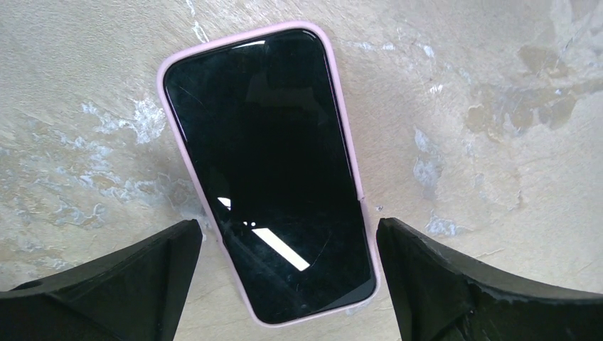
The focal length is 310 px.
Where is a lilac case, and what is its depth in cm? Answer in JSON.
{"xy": [289, 25], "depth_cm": 12.2}
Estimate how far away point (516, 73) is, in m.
0.146
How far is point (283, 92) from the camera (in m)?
0.130
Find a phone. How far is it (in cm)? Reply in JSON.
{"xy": [249, 88], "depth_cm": 12.8}
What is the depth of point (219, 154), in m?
0.136
